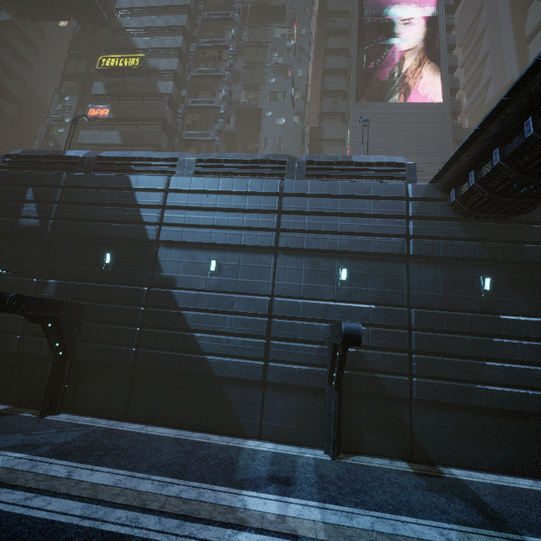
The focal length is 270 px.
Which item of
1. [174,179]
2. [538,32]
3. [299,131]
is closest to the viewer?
[174,179]

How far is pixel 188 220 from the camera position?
1357cm

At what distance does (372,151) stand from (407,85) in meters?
30.9

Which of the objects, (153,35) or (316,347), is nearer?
(316,347)

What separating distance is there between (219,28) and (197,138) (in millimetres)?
17160

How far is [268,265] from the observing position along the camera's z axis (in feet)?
42.2

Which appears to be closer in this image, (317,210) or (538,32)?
(317,210)

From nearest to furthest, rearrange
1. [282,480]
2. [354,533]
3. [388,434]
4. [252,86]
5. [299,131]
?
[354,533] < [282,480] < [388,434] < [299,131] < [252,86]

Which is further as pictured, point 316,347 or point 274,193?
point 274,193

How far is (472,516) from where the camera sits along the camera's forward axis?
24.4 feet

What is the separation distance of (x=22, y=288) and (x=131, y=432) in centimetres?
931

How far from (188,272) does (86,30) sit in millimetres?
40005

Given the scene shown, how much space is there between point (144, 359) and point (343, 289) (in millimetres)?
9523

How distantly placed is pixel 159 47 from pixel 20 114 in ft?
78.9

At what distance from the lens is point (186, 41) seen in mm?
31031

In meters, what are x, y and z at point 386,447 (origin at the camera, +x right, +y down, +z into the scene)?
(4.60, 7.01, 10.71)

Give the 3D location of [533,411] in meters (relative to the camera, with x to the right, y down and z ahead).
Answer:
(10.05, 5.37, 10.33)

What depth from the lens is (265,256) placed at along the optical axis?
511 inches

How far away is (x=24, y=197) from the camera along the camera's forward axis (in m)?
14.9

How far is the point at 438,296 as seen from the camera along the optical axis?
38.7 feet

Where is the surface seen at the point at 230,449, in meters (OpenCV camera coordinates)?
(-1.50, 6.70, 10.13)

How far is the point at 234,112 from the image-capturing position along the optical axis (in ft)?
98.7

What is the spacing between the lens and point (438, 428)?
10.7 metres
